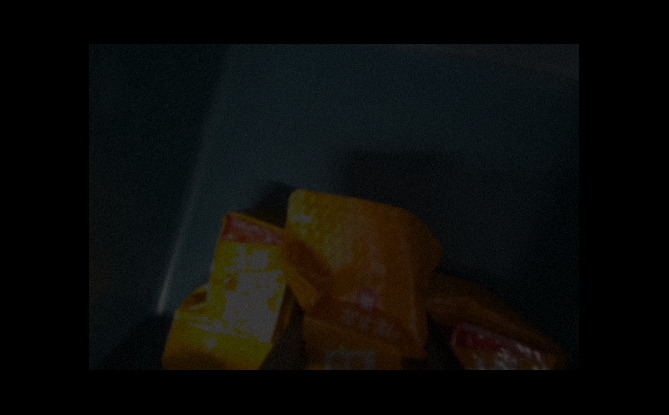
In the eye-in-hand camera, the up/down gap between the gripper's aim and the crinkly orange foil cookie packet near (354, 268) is 3.2 centimetres up.
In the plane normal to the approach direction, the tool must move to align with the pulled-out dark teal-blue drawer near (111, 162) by 9.2 centimetres left and 5.2 centimetres up.
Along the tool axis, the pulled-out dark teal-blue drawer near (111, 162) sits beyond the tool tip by 2.6 centimetres.
